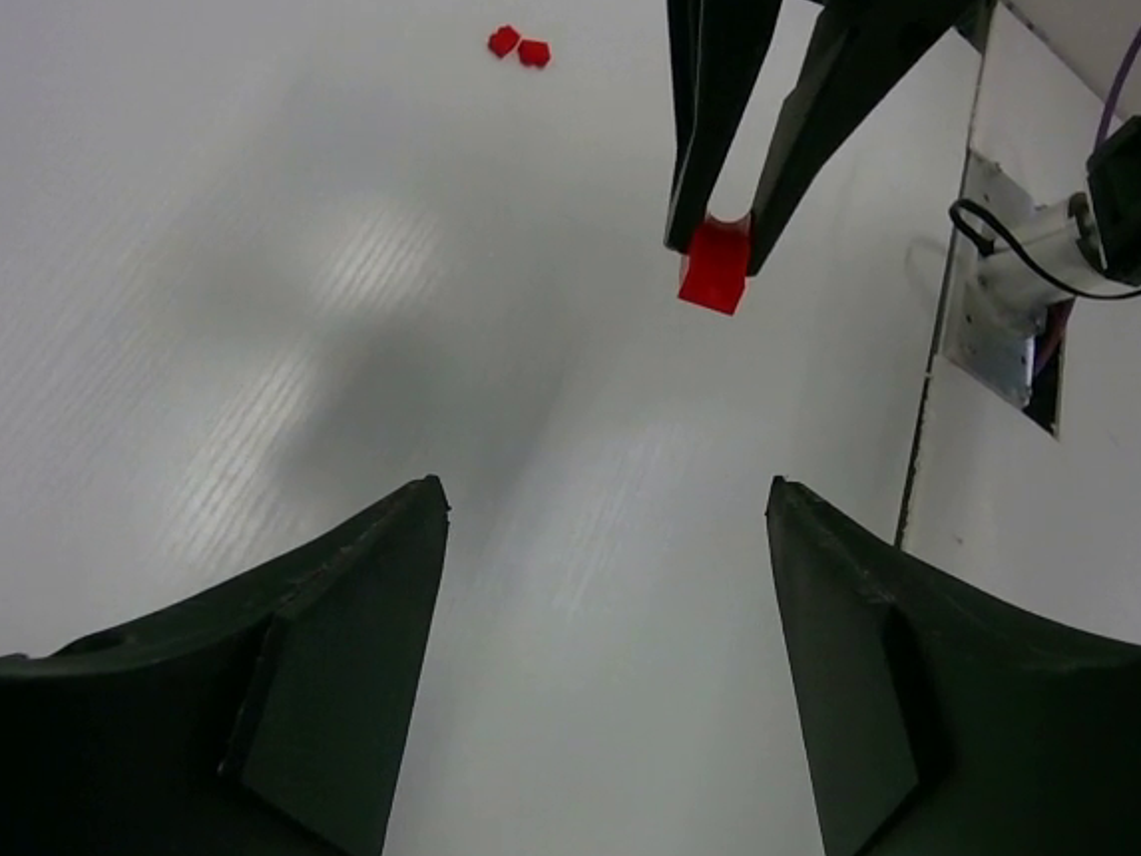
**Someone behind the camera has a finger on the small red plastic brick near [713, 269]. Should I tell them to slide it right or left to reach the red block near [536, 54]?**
Left

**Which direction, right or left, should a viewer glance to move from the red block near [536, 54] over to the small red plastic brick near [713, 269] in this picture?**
Right

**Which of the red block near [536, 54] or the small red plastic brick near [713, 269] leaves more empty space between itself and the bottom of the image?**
The red block

